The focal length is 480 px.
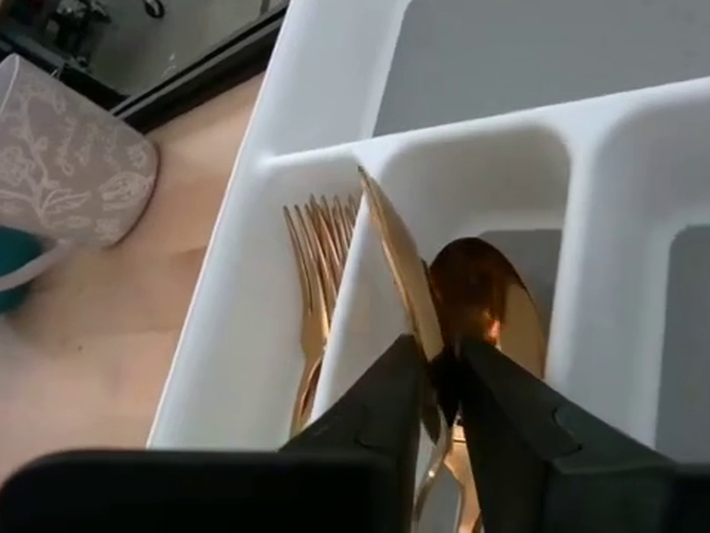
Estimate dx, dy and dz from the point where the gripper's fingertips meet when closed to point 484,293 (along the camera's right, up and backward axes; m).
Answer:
(0.013, 0.012, -0.013)

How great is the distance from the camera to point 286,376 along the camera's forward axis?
177 millimetres

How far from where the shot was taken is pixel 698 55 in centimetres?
12.5

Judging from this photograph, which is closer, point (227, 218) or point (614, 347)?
point (614, 347)

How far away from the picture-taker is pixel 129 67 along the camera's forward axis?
296.1 centimetres

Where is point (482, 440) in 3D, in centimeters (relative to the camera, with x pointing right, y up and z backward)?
(2.3, -3.2, -8.5)

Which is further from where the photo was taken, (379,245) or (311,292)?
(311,292)

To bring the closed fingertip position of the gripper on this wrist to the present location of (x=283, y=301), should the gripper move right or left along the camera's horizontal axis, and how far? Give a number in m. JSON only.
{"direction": "left", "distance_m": 0.046}

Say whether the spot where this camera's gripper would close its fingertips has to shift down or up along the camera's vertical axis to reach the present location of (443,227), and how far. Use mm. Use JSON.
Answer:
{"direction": "up", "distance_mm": 31}

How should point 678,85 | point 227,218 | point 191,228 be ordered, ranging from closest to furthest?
point 678,85, point 227,218, point 191,228

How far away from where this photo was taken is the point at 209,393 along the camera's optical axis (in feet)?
0.534

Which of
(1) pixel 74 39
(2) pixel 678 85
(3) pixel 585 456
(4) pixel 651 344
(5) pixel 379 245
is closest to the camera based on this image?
(3) pixel 585 456

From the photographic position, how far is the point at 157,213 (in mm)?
327

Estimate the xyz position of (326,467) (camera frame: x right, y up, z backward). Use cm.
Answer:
(-0.2, -1.4, -3.4)

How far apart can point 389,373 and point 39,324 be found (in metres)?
0.420

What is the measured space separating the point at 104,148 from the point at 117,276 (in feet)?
0.276

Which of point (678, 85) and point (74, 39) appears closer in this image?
point (678, 85)

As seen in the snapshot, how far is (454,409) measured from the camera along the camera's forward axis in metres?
0.106

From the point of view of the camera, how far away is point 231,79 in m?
0.312

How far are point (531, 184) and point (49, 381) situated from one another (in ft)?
1.199

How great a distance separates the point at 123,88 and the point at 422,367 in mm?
3289

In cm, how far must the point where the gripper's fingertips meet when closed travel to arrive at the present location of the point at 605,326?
3.7

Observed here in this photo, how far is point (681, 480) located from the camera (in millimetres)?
35

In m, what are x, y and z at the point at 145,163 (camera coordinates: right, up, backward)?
(-0.140, 0.069, -0.335)

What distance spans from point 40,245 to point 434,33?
1.292 ft

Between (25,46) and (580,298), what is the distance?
331.4 centimetres

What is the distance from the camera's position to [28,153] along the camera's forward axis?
0.926ft
